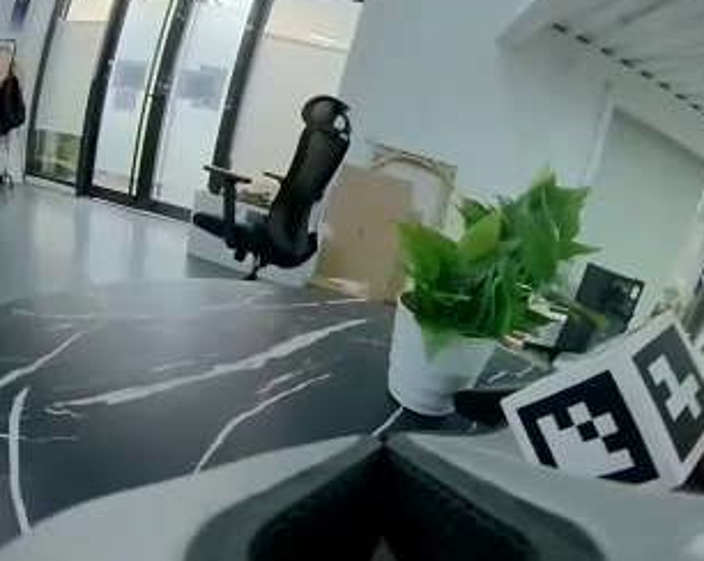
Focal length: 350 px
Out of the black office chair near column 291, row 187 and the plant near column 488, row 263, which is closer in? The nearer one is the plant.
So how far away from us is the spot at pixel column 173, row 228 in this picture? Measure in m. It's about 3.125 meters away.
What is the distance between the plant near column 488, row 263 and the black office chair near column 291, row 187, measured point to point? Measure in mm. That's roughly 1383 millimeters.
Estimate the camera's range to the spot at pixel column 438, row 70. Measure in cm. It's about 255.7 centimeters away.
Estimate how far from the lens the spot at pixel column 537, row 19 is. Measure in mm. The camera is 1939 millimeters from the spot at pixel column 537, row 19.
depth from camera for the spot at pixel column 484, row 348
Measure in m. Estimated at 0.297 meters.
